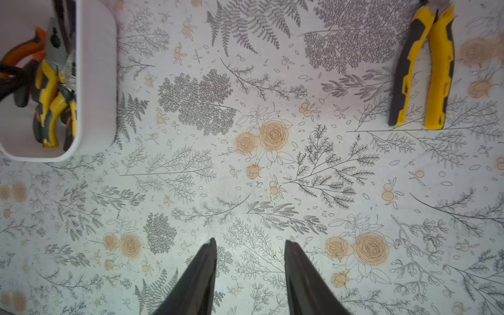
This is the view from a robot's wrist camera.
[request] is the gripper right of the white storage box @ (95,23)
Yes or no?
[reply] Yes.
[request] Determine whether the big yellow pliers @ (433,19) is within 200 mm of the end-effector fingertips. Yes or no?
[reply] No.
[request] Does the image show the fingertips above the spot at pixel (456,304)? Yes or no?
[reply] Yes.
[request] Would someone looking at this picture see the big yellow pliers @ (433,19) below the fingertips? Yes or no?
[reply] No.
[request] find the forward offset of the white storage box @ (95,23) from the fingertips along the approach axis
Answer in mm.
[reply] 238 mm.
